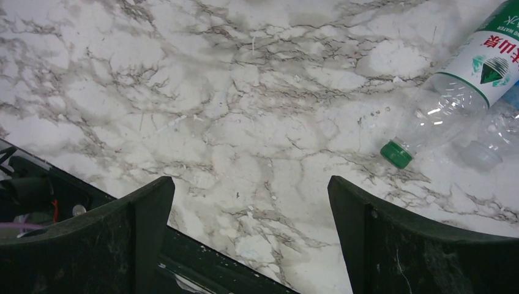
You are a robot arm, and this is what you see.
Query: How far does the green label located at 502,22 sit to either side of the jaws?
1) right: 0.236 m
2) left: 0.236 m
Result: 1
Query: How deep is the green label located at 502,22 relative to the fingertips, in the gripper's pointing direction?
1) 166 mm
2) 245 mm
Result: 1
